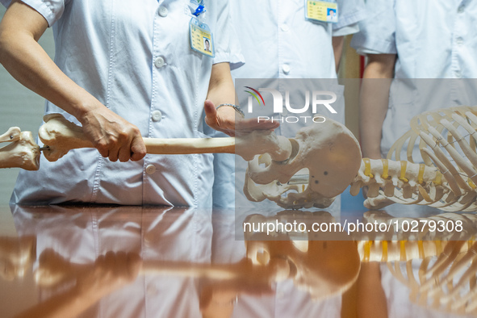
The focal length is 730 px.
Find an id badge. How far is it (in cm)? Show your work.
Pixel: (201, 38)
Endpoints: (192, 17), (210, 56)
Size in the image = √((210 − 192)² + (56 − 17)²) = 43 px
Real size ≈ 8.5 cm
Distance = focal length × real size ÷ size in the image = 730 × 8.5 ÷ 43 = 144.3 cm
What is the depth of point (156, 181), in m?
1.374
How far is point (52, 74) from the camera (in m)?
1.176
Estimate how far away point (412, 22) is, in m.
1.692
